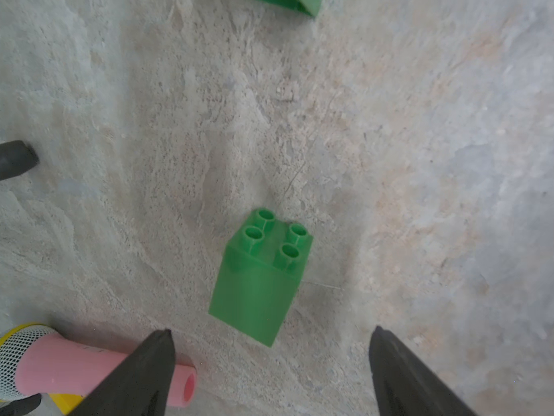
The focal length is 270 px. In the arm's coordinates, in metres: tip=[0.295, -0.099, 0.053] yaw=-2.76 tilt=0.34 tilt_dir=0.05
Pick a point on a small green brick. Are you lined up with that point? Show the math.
Small green brick: pixel (268, 249)
Going straight down, the gripper lands at: (300, 265)
Offset right in the image: about -0.009 m
Offset up in the image: about 0.021 m
Image right, in the arm's axes = (cos(yaw), sin(yaw)) = (cos(-2.76), sin(-2.76)) = (-0.928, -0.372)
Image up, in the arm's axes = (-sin(yaw), cos(yaw)) = (0.372, -0.928)
Move = offset right * image right + offset up * image up = -0.009 * (-0.928, -0.372) + 0.021 * (0.372, -0.928) = (0.016, -0.016) m
Goal = tip + move = (0.295, -0.099) + (0.016, -0.016) = (0.311, -0.115) m
Length of the move = sqrt(0.016^2 + (-0.016)^2) = 0.023 m
Lined up (within 0.02 m)? 0.023 >= 0.02, so no
